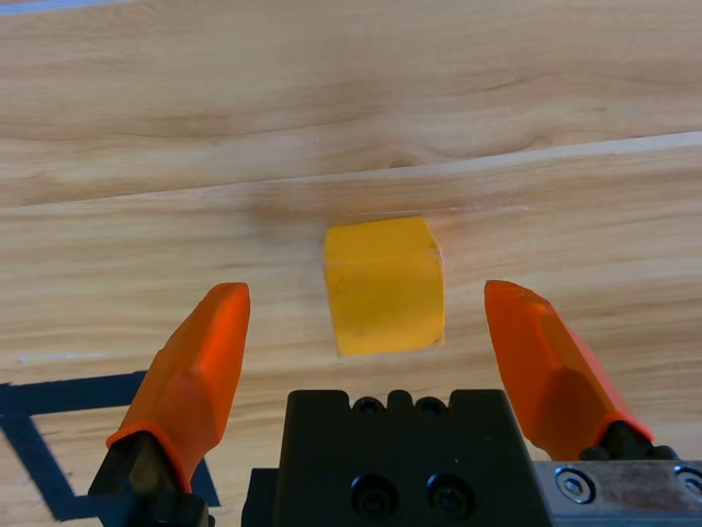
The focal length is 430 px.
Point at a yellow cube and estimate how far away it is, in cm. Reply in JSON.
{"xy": [383, 284], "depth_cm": 14.6}
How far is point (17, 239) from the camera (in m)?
0.18
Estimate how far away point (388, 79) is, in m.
0.15
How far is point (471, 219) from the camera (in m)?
0.18
